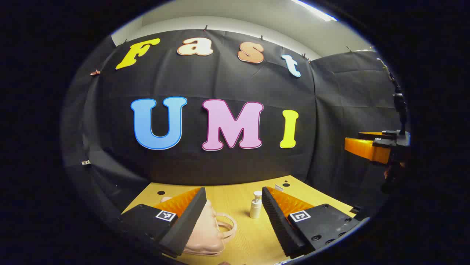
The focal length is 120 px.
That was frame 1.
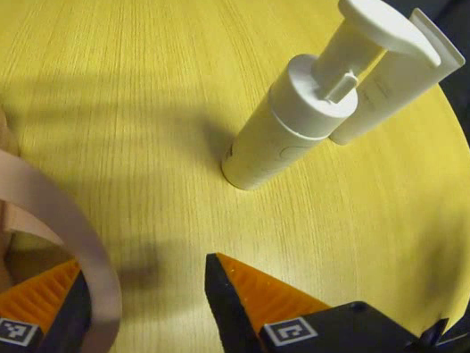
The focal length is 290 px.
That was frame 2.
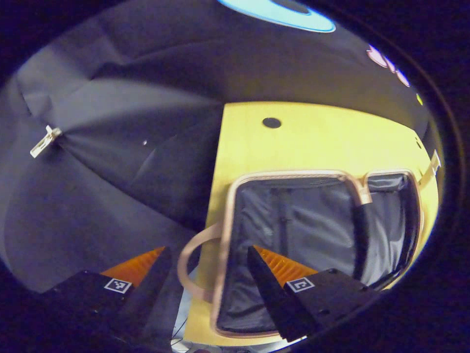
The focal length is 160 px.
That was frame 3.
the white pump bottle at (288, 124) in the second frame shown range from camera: 135 mm
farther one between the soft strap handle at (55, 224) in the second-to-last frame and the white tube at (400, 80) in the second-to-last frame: the white tube
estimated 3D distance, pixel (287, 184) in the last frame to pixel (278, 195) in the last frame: 27 mm
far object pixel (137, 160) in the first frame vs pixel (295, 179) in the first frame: pixel (295, 179) in the first frame
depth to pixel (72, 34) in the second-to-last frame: 229 mm
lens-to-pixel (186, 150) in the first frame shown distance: 613 mm
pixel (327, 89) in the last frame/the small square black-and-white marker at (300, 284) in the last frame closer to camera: the small square black-and-white marker at (300, 284) in the last frame
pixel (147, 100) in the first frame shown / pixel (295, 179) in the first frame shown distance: 1166 mm
